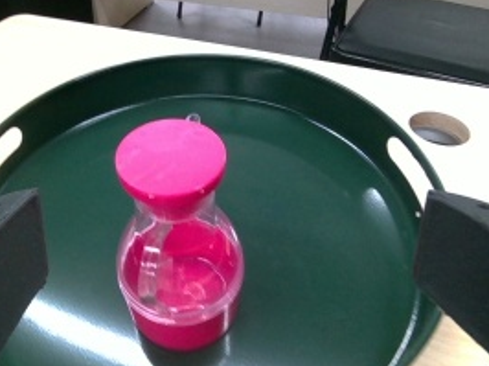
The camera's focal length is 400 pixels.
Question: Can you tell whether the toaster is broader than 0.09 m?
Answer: I don't see any toaster in this image.

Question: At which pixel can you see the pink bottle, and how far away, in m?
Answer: column 179, row 234, 0.16 m

